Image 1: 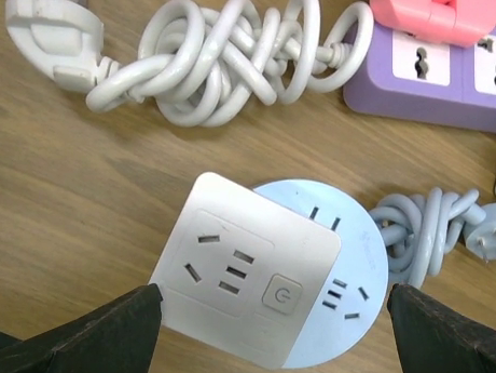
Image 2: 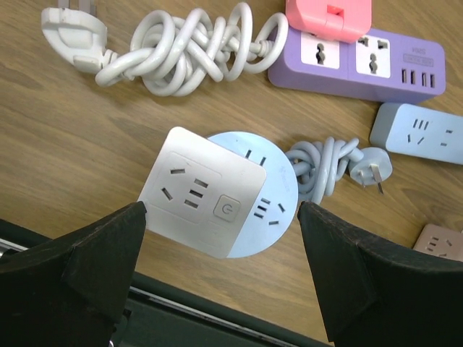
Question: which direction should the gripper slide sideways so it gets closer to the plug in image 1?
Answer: Left.

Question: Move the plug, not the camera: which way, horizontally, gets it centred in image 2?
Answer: Right.

